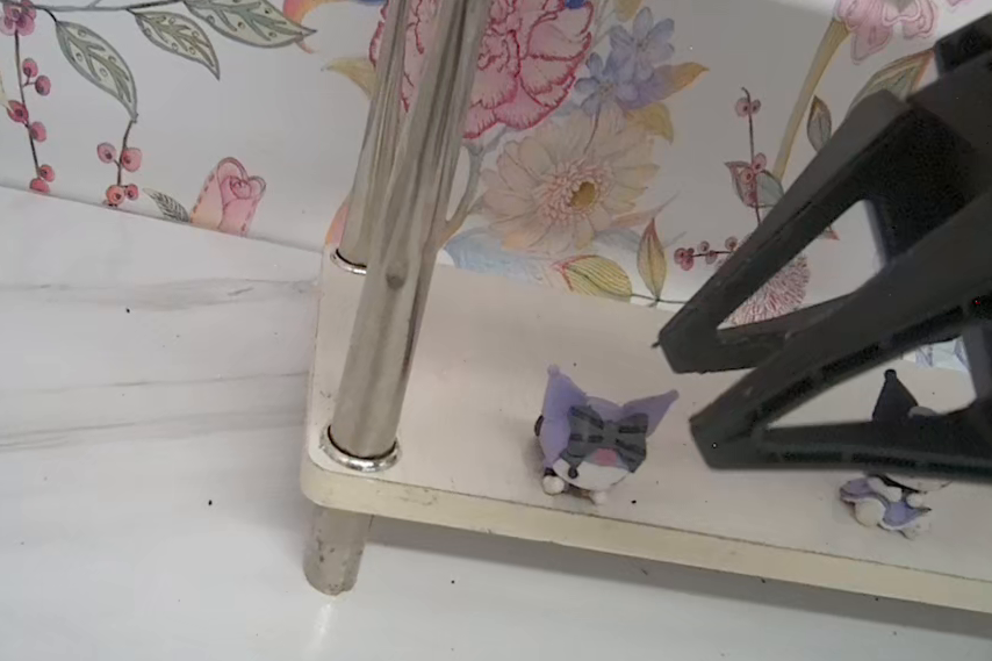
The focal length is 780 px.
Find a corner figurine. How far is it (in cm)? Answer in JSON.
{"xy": [886, 505], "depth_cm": 33.1}
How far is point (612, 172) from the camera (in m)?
0.629
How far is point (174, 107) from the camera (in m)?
0.587
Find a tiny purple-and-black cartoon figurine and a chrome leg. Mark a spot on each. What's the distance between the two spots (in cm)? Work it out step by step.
Tiny purple-and-black cartoon figurine: at (592, 437), depth: about 28.3 cm
Chrome leg: at (383, 340), depth: about 26.6 cm
Offset across the image: about 8.2 cm
Depth offset = 28.3 - 26.6 = 1.7 cm
Total distance = sqrt(offset across the image^2 + depth offset^2) = sqrt(8.2^2 + 1.7^2) = 8.4 cm
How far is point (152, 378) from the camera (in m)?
0.417
